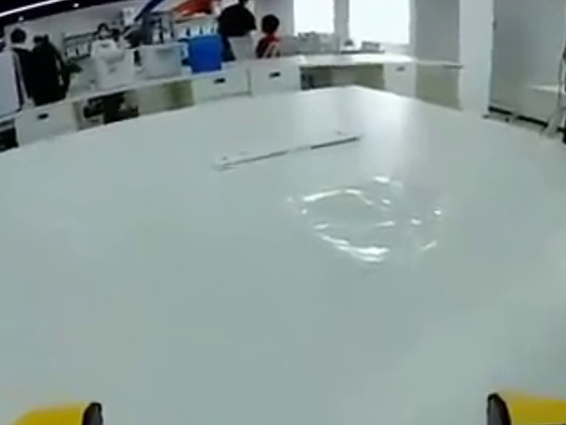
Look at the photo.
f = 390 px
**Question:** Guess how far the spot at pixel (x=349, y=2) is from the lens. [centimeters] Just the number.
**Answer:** 551.5

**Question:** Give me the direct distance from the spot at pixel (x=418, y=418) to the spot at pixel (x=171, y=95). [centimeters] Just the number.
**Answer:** 296.8

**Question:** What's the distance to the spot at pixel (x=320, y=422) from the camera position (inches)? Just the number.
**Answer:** 7.7

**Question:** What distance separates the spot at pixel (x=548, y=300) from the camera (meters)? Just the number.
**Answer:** 0.266

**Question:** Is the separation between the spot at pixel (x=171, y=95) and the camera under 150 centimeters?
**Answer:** no

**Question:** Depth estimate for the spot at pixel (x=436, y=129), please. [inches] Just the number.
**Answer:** 31.2

